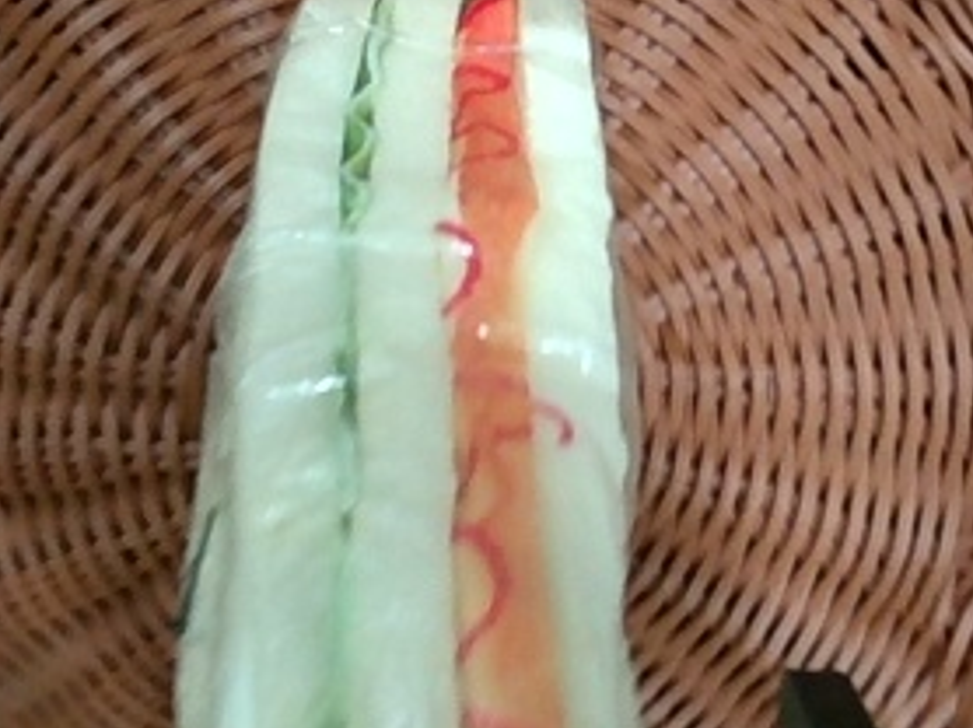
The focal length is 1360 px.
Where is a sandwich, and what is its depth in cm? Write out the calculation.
Position in the image: (411, 516)
Edges: (191, 533), (629, 523)
Span in pixels = sqrt((629 - 191)**2 + (533 - 523)**2) = 438 px
Real span ~ 5.5 cm
Distance = focal length * real span / span in pixels = 1360 * 5.5 / 438 = 17.1 cm
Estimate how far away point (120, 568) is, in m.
0.251
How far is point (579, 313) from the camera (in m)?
0.181
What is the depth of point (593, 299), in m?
0.183
